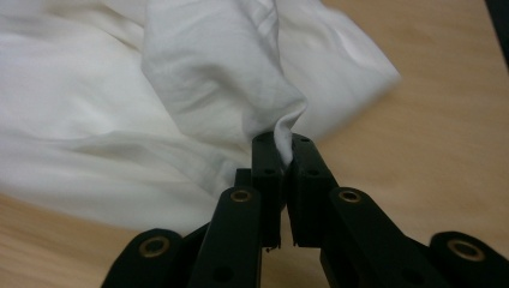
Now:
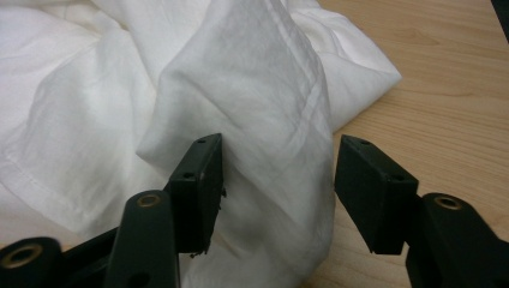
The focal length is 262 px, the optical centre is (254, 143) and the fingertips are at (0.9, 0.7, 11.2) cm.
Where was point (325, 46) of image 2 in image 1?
[330, 47]
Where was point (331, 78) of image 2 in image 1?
[334, 78]
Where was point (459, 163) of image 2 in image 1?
[451, 157]
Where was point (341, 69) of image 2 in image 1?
[344, 68]
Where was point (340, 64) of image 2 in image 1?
[342, 64]
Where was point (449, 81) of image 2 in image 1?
[445, 79]
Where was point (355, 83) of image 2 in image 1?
[357, 82]
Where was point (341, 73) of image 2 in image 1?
[344, 73]
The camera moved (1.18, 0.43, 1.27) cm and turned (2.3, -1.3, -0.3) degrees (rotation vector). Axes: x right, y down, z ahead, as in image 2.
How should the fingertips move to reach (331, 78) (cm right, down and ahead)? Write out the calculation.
Same point in image 1: (334, 78)
Lens distortion: small
Without the rotation = (334, 78) rotated by (-2.3, 1.3, 0.3) degrees = (340, 89)
Disparity in y = 89 - 78 = 11 px
Pixels from centre = 89 - 143 = -54 px
Depth = (focal length · move down - pixels from centre · move ahead) / disparity = (262 · 0.43 - (-54) · 1.27) / 11 = (112.66 - (-68.58)) / 11 = 181.24 / 11 = 16.5 cm
Right of the camera = (x - centre x) · depth / focal length = (331 - 254) · 16.5 / 262 = 4.8 cm
Down from the camera = (y - centre y) · depth / focal length = (78 - 143) · 16.5 / 262 = -4.1 cm
Offset = (right, down, depth) - fingertips = (4.8, -4.1, 16.5) - (0.9, 0.7, 11.2) = (3.9, -4.8, 5.3) cm
If I closed now, would that point be between the fingertips? no
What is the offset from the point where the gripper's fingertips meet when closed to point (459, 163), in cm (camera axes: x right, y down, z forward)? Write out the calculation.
Same point in image 1: (451, 157)
Lens distortion: small
Without the rotation = (451, 157) rotated by (-2.3, 1.3, 0.3) degrees = (461, 169)
Disparity in y = 169 - 163 = 6 px, too small to triangulate
Depth by eye ≈ 16.0 cm
Right of the camera ≈ 12.7 cm
Down from the camera ≈ 1.2 cm
Offset = (right, down, depth) - fingertips = (12.7, 1.2, 16.0) - (0.9, 0.7, 11.2) = (11.8, 0.5, 4.8) cm
If I closed now, would that point be between the fingertips? no
